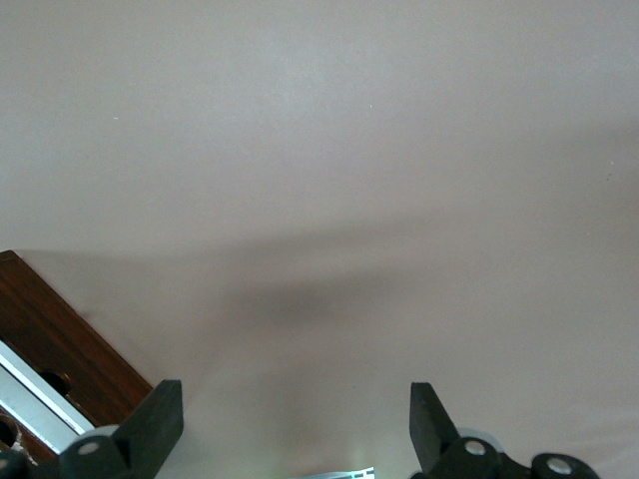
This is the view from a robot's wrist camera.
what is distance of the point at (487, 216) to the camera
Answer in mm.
548 mm.
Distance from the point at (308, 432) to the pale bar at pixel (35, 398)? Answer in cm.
39.6 cm.
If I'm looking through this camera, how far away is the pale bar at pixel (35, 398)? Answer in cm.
42.4 cm.
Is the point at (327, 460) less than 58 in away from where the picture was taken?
Yes.
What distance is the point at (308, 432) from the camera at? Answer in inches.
25.5 in.
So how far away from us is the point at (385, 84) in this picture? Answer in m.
0.493 m.
